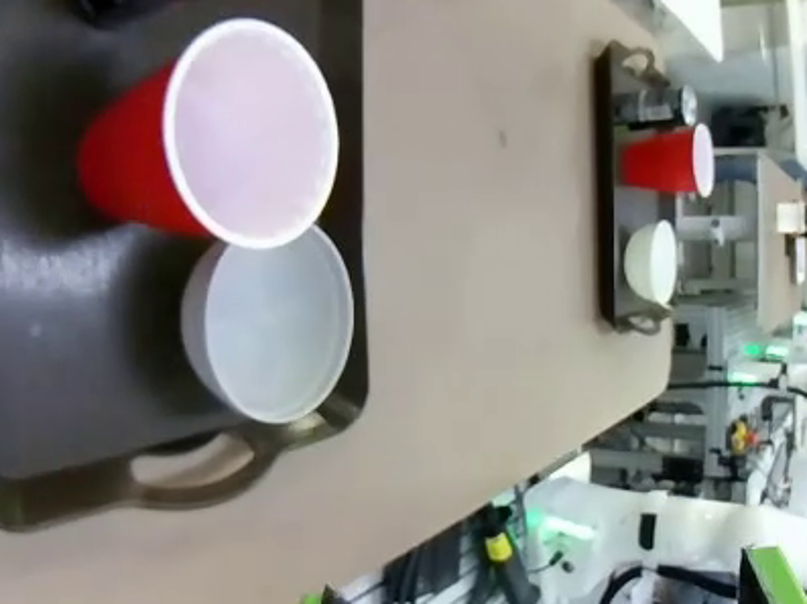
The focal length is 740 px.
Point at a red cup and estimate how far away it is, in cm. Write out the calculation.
Position in the image: (671, 161)
Edges: (622, 152), (713, 161)
Size in the image = sqrt((713 - 622)**2 + (161 - 152)**2) = 91 px
True size ~ 12.5 cm
Depth = focal length * true size / size in the image = 740 * 12.5 / 91 = 101.6 cm
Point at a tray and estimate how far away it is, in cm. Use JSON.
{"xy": [76, 381], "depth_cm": 33.2}
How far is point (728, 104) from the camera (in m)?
4.408
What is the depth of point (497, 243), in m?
0.721
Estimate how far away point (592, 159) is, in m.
0.921
